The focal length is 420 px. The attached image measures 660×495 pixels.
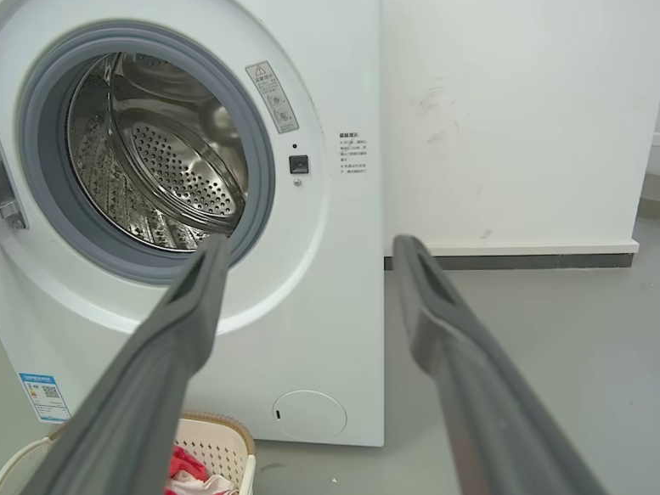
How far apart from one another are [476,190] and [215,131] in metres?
0.658

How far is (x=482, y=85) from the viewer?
3.167 ft

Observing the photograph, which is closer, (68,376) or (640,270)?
(68,376)

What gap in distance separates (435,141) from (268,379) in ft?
2.309

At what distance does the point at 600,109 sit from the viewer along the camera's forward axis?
38.19 inches

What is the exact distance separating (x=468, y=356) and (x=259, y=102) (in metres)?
0.439

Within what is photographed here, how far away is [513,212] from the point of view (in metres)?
1.100

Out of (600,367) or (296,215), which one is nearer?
(296,215)

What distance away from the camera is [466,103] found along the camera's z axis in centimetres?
98.6

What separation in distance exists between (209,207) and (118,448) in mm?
914

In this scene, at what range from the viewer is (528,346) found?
2.969 feet

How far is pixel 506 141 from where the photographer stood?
1.020 m

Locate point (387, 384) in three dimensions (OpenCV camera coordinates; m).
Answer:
(0.108, 0.261, 0.826)

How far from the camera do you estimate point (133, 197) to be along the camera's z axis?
874 millimetres

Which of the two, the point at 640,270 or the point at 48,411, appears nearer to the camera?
the point at 48,411

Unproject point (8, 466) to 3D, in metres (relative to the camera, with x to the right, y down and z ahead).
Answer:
(-0.396, 0.271, 0.493)

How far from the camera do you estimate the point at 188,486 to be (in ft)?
1.932

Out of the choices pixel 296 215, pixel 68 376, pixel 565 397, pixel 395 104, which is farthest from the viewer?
pixel 395 104

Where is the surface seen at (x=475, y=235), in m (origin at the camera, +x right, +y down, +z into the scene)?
(0.381, -0.033, 1.138)

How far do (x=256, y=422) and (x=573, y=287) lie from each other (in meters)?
0.850

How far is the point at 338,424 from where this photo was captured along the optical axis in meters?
0.658

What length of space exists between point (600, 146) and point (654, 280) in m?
0.374

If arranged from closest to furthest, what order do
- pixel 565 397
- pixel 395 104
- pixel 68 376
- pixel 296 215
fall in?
1. pixel 296 215
2. pixel 68 376
3. pixel 565 397
4. pixel 395 104
